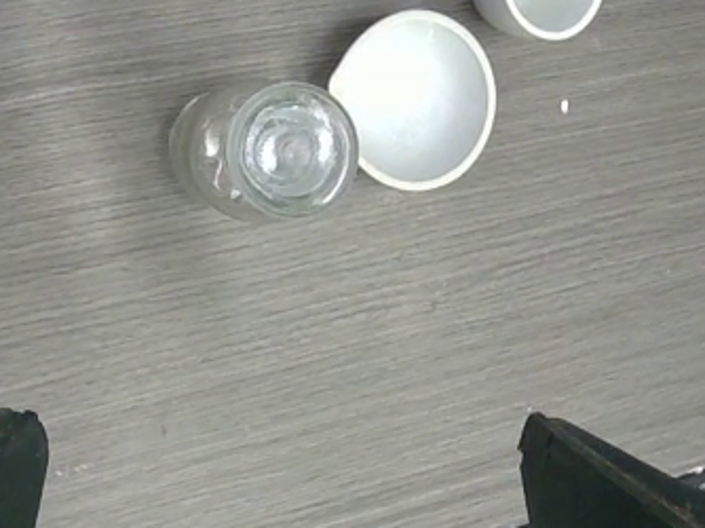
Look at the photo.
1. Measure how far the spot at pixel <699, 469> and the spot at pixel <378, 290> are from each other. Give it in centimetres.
20.6
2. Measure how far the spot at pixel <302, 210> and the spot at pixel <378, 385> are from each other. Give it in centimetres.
13.3
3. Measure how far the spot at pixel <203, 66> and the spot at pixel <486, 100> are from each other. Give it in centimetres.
10.8
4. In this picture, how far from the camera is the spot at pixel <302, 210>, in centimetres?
24.2
